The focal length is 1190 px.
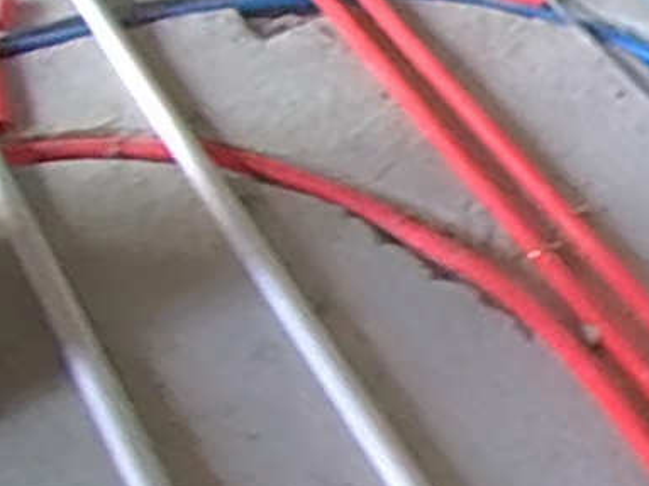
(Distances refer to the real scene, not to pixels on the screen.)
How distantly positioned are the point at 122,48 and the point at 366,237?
0.39 metres

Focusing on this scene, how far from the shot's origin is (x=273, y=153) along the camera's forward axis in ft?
3.89

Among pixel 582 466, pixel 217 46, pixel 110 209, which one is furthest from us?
pixel 217 46

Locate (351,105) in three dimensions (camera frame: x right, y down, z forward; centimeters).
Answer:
(2.8, -14.1, 121.5)

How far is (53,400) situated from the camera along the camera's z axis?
3.235 feet

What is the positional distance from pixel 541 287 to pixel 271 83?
0.38m

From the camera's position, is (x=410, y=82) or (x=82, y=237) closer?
(x=82, y=237)

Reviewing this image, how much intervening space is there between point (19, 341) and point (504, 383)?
16.08 inches

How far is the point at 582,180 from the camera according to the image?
44.71 inches

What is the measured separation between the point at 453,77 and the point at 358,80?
0.10m

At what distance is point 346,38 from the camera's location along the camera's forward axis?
1290 mm

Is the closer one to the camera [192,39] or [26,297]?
[26,297]

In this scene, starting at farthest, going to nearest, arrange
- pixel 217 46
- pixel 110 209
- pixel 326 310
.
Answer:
1. pixel 217 46
2. pixel 110 209
3. pixel 326 310

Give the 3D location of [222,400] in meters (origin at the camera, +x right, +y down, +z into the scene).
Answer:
(-0.082, 0.127, 0.969)

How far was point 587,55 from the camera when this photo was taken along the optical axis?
1.26 m

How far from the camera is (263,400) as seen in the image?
0.97m

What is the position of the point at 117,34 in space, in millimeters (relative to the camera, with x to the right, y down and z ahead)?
(-220, -223, 1284)

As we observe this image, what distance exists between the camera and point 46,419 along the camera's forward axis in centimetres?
97.1

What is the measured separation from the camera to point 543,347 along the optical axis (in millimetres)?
1005

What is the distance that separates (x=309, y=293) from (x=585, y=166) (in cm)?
31.4

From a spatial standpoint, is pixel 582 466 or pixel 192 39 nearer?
pixel 582 466

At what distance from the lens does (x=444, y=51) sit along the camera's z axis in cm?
129.3

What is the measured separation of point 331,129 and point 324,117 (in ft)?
0.06
